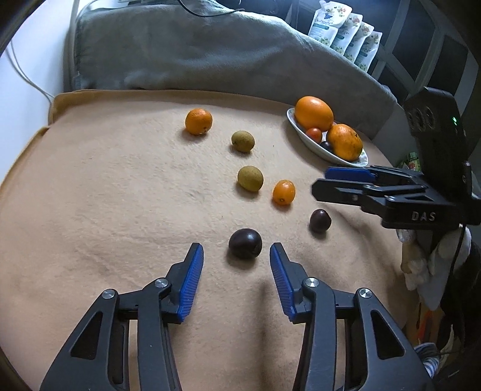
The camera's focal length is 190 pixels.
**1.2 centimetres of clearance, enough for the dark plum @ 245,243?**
No

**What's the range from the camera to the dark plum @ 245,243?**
Its depth is about 12.9 centimetres.

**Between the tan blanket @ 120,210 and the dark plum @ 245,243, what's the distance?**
It comes to 10.8 centimetres.

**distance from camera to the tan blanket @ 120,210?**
It's about 13.6 centimetres away.

